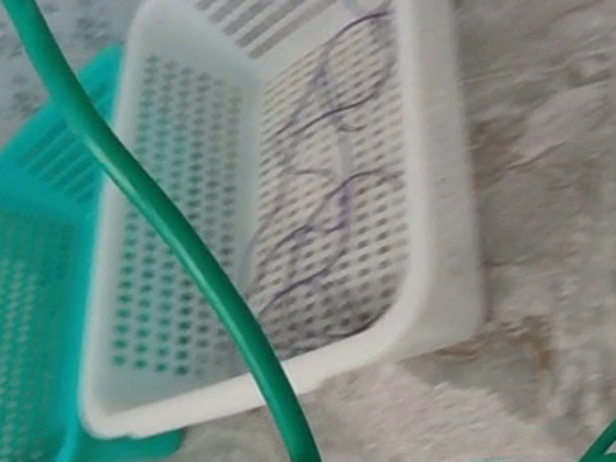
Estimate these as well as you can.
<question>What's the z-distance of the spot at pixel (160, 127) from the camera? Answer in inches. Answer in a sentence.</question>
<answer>Measured from the camera, the spot at pixel (160, 127) is 21.4 in away.</answer>
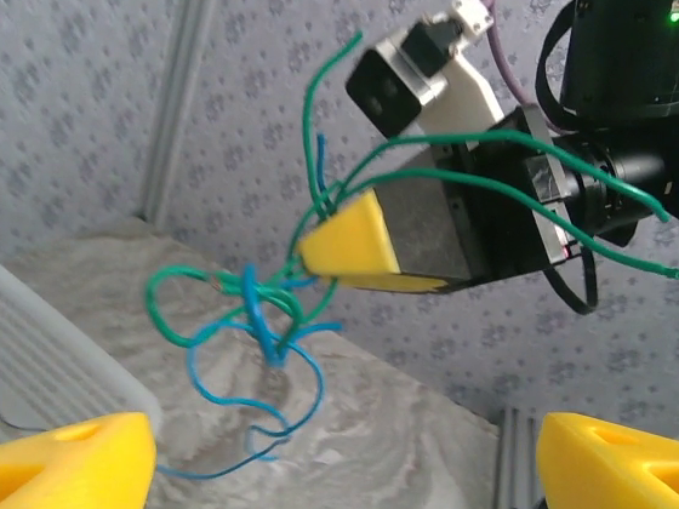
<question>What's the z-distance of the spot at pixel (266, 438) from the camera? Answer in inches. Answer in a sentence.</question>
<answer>Measured from the camera, the spot at pixel (266, 438) is 21.3 in away.</answer>
